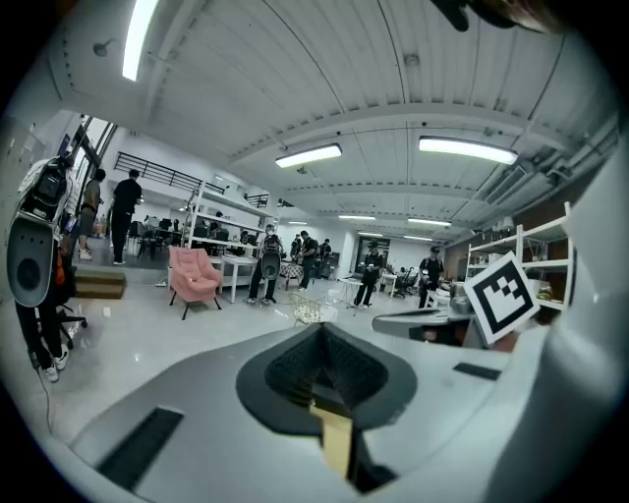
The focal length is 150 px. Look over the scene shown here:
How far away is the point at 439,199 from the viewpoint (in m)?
2.852

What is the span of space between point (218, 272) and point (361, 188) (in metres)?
3.302

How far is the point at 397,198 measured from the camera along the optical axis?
136.24 inches

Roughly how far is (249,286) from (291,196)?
2856 millimetres

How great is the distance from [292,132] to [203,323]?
2911 millimetres

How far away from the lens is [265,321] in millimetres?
1988

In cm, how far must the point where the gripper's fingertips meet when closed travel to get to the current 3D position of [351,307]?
348.9

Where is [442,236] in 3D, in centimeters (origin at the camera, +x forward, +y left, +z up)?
(432.0, -446.9, 48.8)

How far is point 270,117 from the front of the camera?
5.399ft

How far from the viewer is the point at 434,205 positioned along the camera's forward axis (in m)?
3.205

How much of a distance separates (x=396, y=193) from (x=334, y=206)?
2.338 meters

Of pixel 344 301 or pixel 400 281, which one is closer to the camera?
pixel 344 301

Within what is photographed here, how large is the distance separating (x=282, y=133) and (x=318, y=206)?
3.321m

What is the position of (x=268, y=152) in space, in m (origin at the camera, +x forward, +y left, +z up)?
(2.537, 0.938, 1.916)

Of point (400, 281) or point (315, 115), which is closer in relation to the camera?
point (315, 115)

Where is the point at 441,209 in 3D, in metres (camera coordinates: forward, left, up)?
(3.272, -3.416, 1.102)

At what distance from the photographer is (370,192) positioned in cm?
314.2

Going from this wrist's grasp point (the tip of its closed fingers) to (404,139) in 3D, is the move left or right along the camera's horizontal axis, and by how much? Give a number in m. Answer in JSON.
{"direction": "right", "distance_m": 1.225}

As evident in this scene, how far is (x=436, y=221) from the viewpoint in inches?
132.52

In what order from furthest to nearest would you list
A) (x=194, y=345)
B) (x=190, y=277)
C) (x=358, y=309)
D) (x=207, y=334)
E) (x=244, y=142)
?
(x=358, y=309)
(x=244, y=142)
(x=190, y=277)
(x=207, y=334)
(x=194, y=345)

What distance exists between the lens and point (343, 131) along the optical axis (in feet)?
5.809

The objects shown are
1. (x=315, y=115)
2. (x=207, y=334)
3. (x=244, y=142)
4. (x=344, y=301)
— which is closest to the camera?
(x=207, y=334)

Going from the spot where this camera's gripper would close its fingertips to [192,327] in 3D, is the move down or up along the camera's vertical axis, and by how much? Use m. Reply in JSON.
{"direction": "down", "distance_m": 0.870}

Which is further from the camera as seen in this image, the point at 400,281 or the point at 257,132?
the point at 400,281

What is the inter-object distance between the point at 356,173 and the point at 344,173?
0.825 feet

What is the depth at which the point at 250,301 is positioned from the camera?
7.872ft

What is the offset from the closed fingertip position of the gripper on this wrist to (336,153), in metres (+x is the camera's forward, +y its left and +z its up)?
(1.698, -0.265, 1.371)
